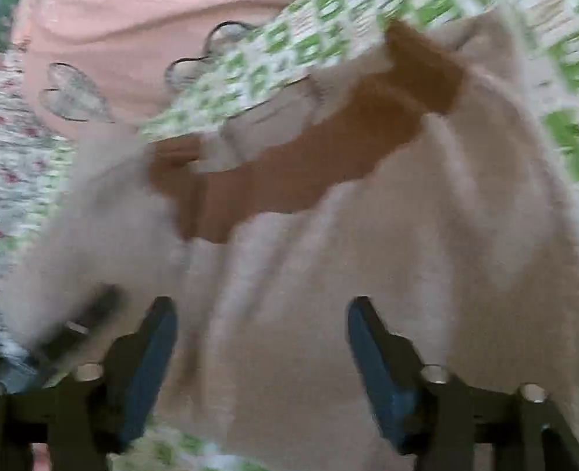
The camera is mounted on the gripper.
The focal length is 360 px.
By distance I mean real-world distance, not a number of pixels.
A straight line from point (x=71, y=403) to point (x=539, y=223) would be 0.16 meters long.
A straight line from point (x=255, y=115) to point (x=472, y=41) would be 0.24 meters long.
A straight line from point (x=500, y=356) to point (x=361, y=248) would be 0.10 meters long.
